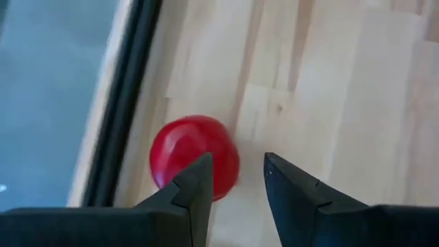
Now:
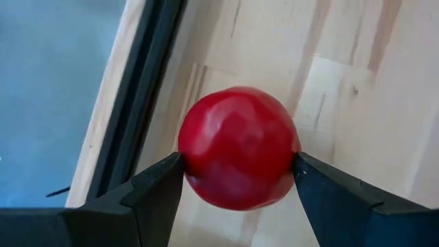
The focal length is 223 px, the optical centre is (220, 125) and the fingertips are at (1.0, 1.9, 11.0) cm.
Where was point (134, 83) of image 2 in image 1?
[112, 116]
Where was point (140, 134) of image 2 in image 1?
[119, 154]
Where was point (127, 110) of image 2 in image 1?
[108, 136]
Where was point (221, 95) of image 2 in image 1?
[176, 123]
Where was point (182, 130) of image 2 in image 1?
[151, 150]
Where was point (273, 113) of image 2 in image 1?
[213, 134]
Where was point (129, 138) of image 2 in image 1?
[111, 157]
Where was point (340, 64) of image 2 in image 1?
[266, 88]
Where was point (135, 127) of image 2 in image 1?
[115, 148]
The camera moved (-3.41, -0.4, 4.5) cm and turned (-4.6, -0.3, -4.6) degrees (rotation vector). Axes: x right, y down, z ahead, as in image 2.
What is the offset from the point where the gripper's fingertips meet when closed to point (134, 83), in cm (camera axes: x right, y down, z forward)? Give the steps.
Same point in image 1: (112, 116)
Lens distortion: small
With the camera's turn undone = (112, 116) rotated by (4.6, 0.3, 4.6) degrees = (114, 89)
Disparity in x = 114 - 134 = -20 px
Pixels from centre = 114 - 220 = -106 px
Depth = (focal length * move right - pixels from centre * move ahead) / disparity = (223 * (-3.41) - (-106) * 4.5) / (-20) = (-760.43 - (-477)) / (-20) = -283.43 / (-20) = 14.2 cm
Right of the camera = (x - centre x) * depth / focal length = (134 - 220) * 14.2 / 223 = -5.5 cm
Down from the camera = (y - centre y) * depth / focal length = (83 - 125) * 14.2 / 223 = -2.7 cm
Offset = (right, down, depth) - fingertips = (-5.5, -2.7, 14.2) - (1.0, 1.9, 11.0) = (-6.5, -4.6, 3.2) cm
Between the fingers? no
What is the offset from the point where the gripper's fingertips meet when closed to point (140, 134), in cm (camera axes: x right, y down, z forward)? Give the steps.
Same point in image 1: (119, 154)
Lens distortion: small, but the point shifts too little to triangulate reliably
Estimated depth: about 15.2 cm
Right of the camera = (x - centre x) * depth / focal length = (140 - 220) * 15.2 / 223 = -5.5 cm
Down from the camera = (y - centre y) * depth / focal length = (134 - 125) * 15.2 / 223 = 0.6 cm
Offset = (right, down, depth) - fingertips = (-5.5, 0.6, 15.2) - (1.0, 1.9, 11.0) = (-6.5, -1.3, 4.2) cm
Between the fingers? no
